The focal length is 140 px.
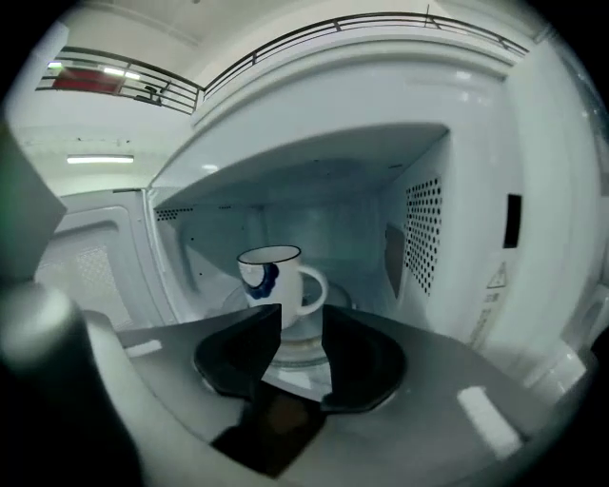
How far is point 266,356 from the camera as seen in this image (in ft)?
0.246

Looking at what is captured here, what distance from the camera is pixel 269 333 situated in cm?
7.9

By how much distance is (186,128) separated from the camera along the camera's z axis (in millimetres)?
1318

